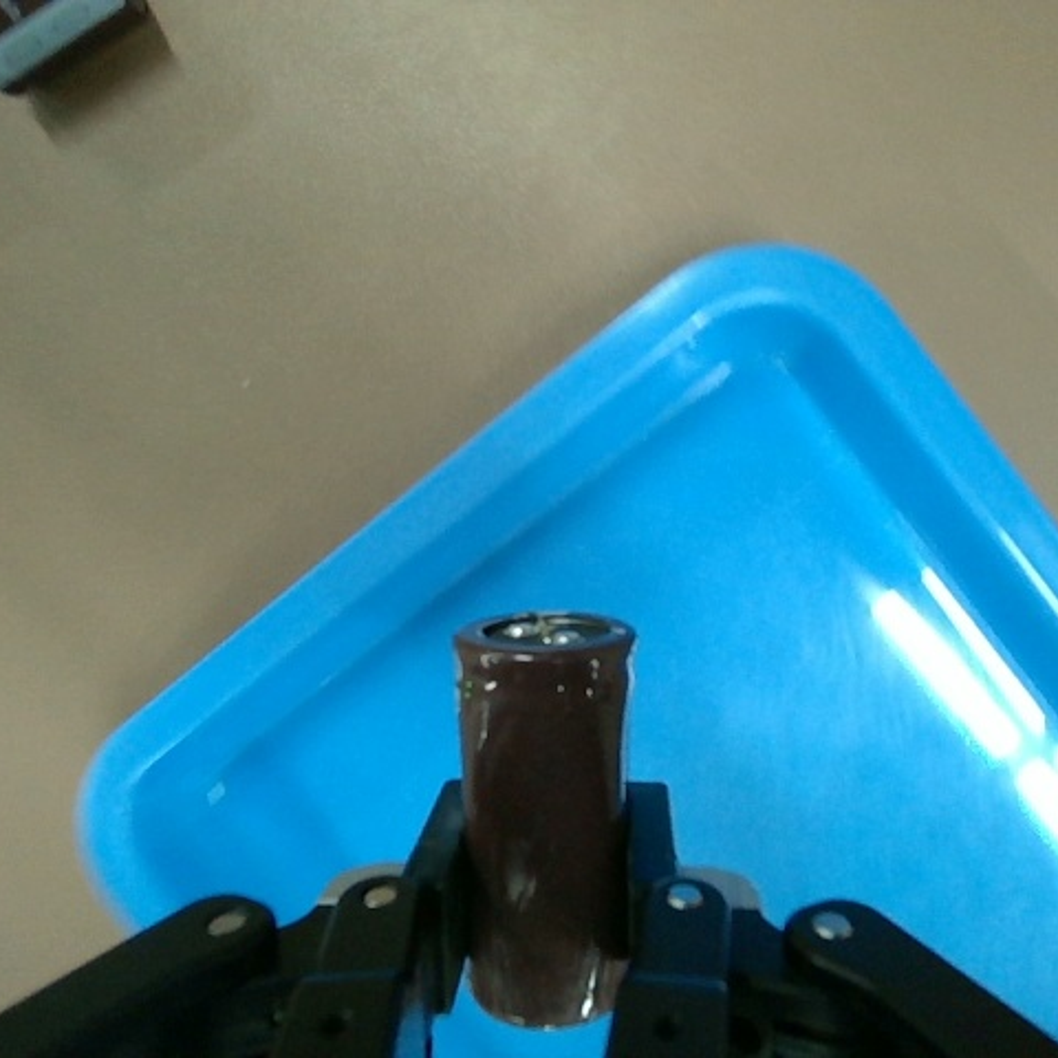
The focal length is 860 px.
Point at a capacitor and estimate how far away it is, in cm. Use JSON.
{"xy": [543, 818], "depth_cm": 13.0}
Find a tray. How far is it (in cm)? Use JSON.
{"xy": [953, 728], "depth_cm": 23.4}
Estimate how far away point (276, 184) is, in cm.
24.5
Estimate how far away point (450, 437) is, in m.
0.24
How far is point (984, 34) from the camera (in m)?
0.22
